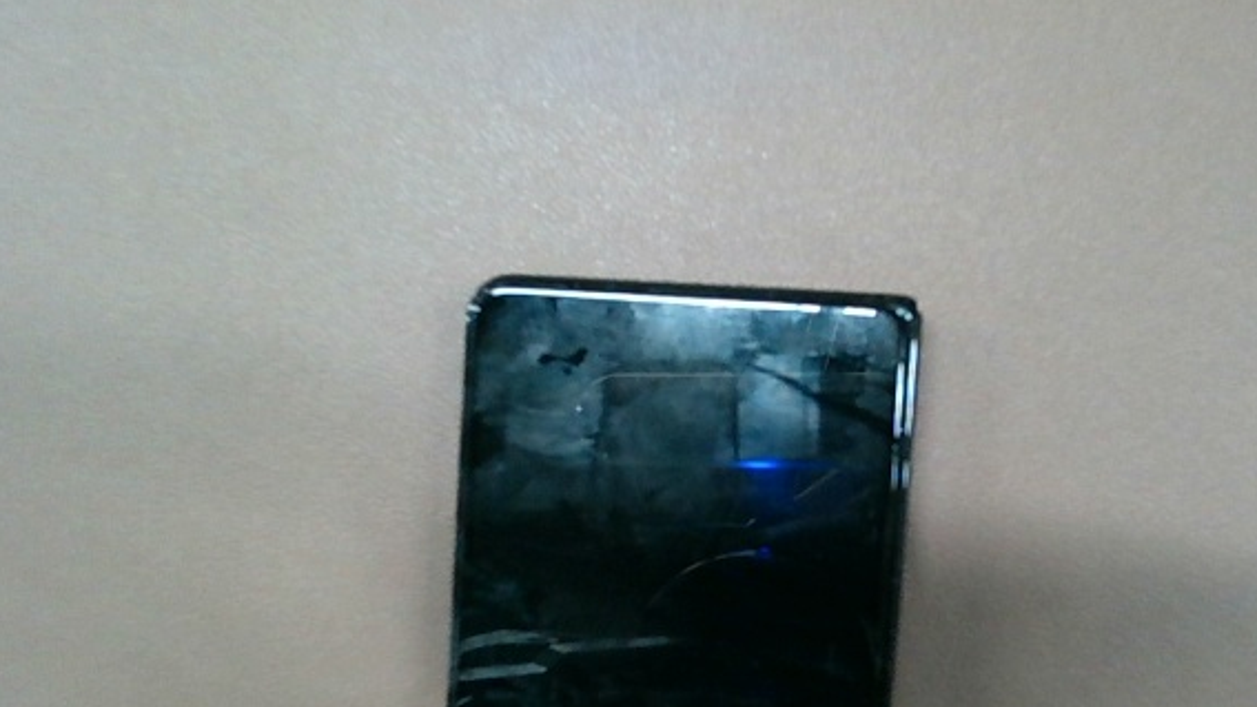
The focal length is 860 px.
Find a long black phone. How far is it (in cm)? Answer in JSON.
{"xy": [677, 641], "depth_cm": 13.2}
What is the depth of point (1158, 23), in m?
0.14
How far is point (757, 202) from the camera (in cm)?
14.2
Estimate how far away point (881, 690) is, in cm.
13.0
